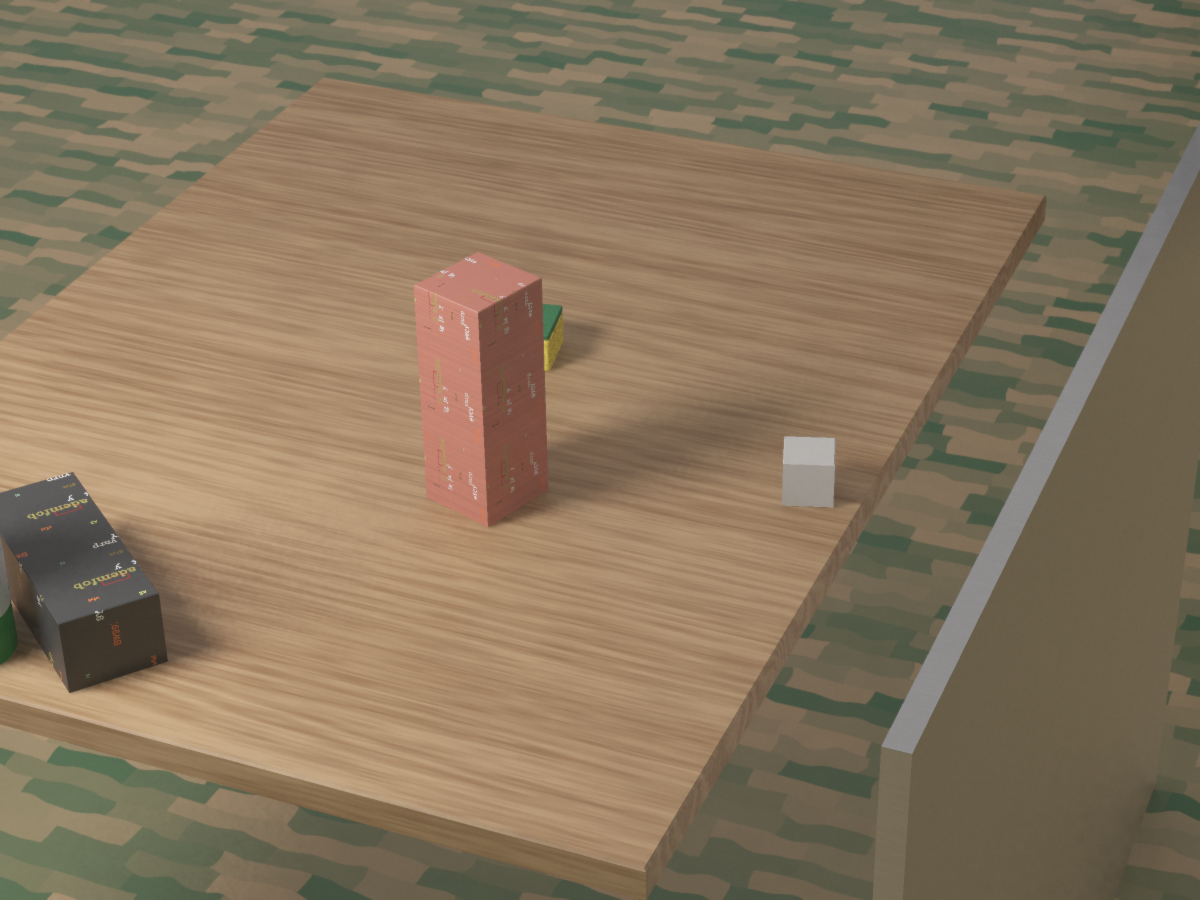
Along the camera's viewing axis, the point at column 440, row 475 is 2.10 metres out.
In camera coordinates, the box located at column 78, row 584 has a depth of 1.91 metres.
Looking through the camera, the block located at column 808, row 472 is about 2.09 metres away.
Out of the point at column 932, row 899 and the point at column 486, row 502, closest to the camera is the point at column 932, row 899.
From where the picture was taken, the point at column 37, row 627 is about 1.95 metres away.
